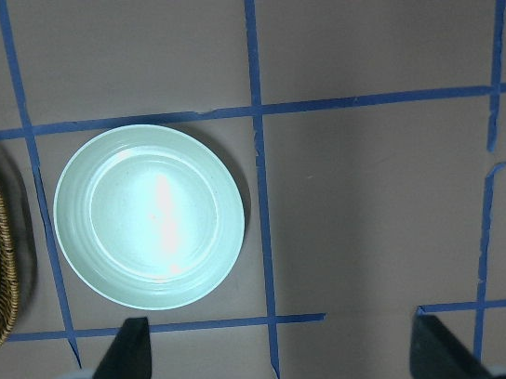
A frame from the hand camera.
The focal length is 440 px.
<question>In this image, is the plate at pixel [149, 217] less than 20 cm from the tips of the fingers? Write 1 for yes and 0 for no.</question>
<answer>0</answer>
